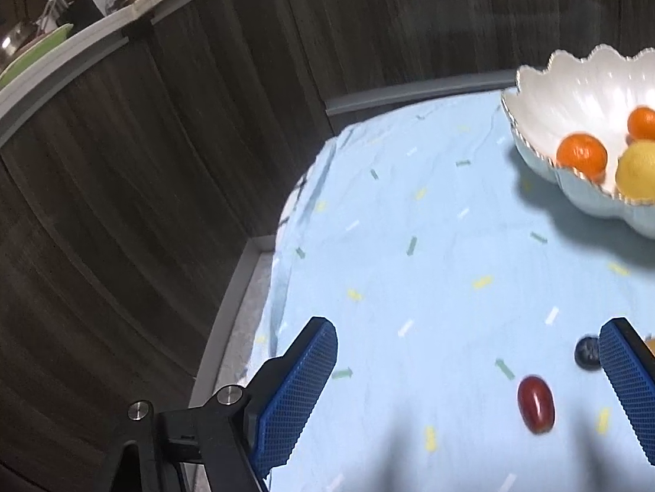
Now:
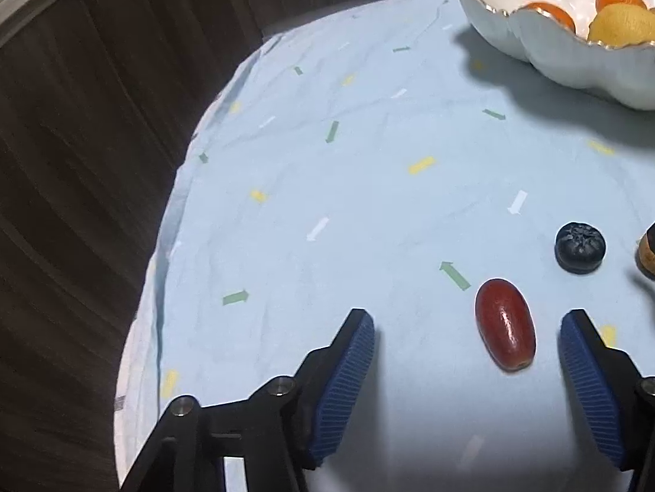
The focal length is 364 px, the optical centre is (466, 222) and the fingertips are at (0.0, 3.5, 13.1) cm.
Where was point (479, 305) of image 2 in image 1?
[520, 392]
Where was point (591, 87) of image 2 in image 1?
[615, 218]
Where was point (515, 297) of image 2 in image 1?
[544, 388]
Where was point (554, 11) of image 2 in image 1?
[589, 143]
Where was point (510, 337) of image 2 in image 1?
[539, 413]
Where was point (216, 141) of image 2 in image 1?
[308, 237]
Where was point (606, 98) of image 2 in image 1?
[627, 226]
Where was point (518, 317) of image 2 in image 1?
[545, 400]
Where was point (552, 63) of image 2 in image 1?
[583, 202]
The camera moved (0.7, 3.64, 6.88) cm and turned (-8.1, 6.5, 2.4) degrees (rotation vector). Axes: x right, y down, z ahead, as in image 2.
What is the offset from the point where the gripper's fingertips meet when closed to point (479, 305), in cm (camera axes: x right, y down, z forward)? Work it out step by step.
Match in image 1: (520, 392)
Lens distortion: too large to triangulate
Depth ≈ 12.7 cm
Right of the camera = (x - centre x) · depth / focal length = (479 - 466) · 12.7 / 364 = 0.5 cm
Down from the camera = (y - centre y) · depth / focal length = (305 - 222) · 12.7 / 364 = 2.9 cm
Offset = (right, down, depth) - fingertips = (0.5, 2.9, 12.7) - (0.0, 3.5, 13.1) = (0.5, -0.6, -0.4) cm
Between the fingers? yes
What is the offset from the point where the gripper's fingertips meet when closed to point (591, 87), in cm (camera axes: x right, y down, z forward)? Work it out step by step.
Match in image 1: (615, 218)
Lens distortion: too large to triangulate
Depth ≈ 19.9 cm
Right of the camera ≈ 7.5 cm
Down from the camera ≈ -8.1 cm
Offset = (right, down, depth) - fingertips = (7.5, -8.1, 19.9) - (0.0, 3.5, 13.1) = (7.5, -11.6, 6.8) cm
Between the fingers? no
